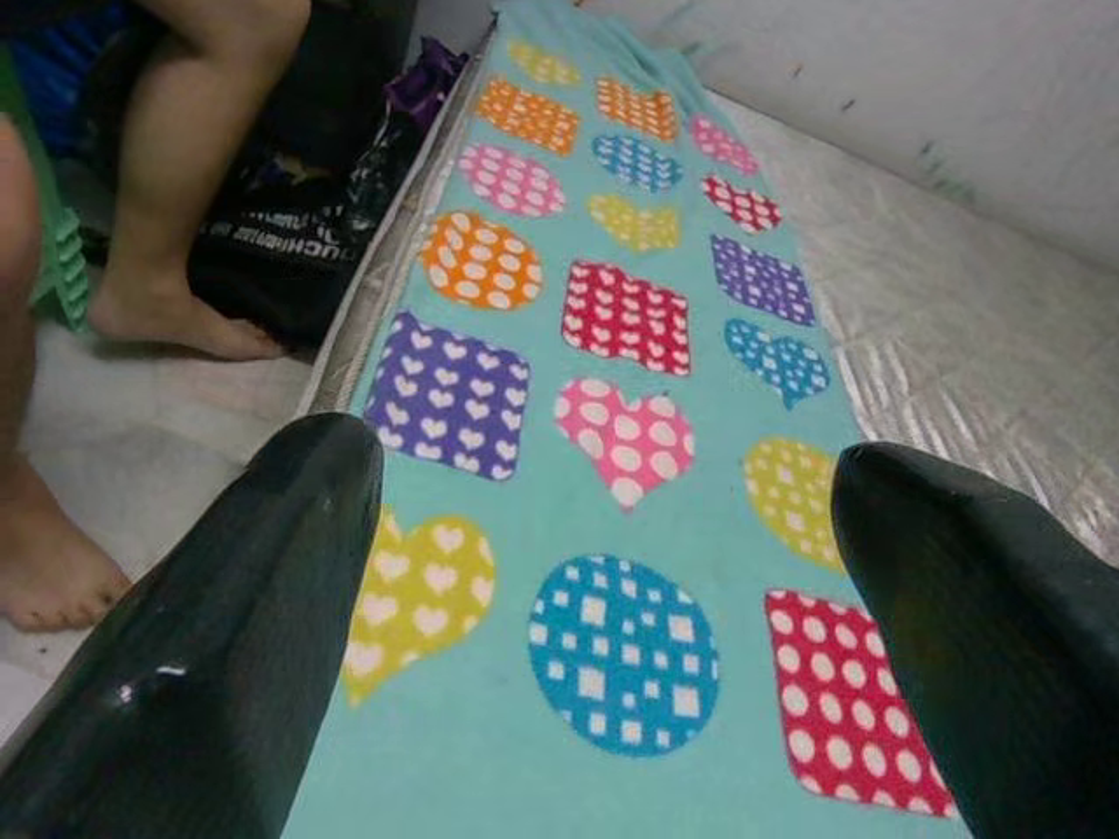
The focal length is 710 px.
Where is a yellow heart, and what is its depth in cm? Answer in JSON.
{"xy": [635, 228], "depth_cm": 80.7}
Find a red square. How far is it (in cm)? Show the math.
Position in the image: (619, 315)
Opposite edges: (567, 300), (688, 333)
Span in the image = √((688 − 567)² + (333 − 300)²) = 125 px
Actual span ≈ 12.7 cm
Depth = focal length × actual span ÷ span in the image = 710 × 12.7 ÷ 125 = 72.1 cm
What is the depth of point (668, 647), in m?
0.459
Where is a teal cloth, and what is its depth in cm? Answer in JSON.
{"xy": [457, 750], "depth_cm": 36.8}
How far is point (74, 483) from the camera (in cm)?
81.3
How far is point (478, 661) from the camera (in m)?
0.404
